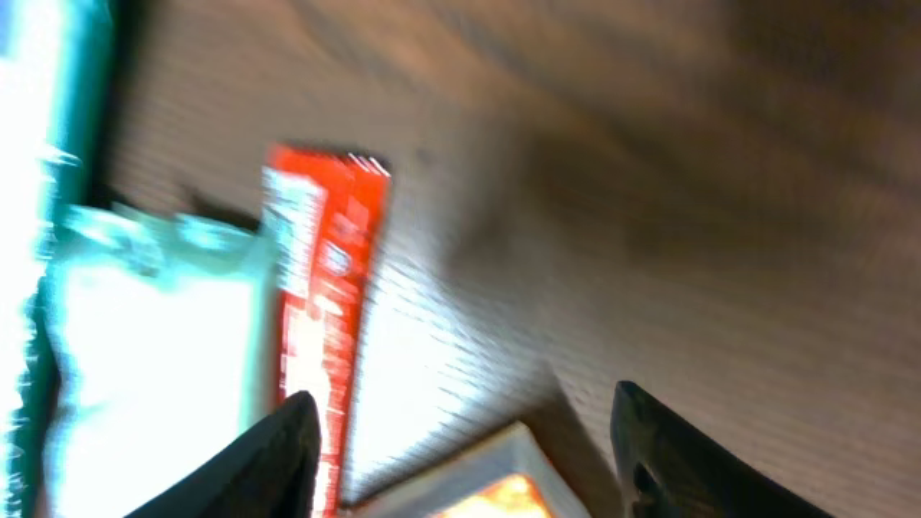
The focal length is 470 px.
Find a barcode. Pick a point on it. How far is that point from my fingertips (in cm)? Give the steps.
Where the fingertips would meet: pixel (455, 427), depth ≈ 9.5 cm
Barcode: pixel (295, 196), depth ≈ 13.2 cm
Forward = object depth - fingertip depth = 13.2 - 9.5 = 3.7 cm
Right of the fingertips ≈ -4.5 cm
Down from the fingertips ≈ -5.2 cm
Straight-line distance = √(forward² + right² + down²) = √(3.7² + (-4.5)² + (-5.2)²) = 7.8 cm
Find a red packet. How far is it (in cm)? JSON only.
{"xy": [327, 186], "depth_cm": 13.1}
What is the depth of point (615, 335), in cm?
13.2
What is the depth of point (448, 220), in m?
0.133
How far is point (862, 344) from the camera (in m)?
0.122
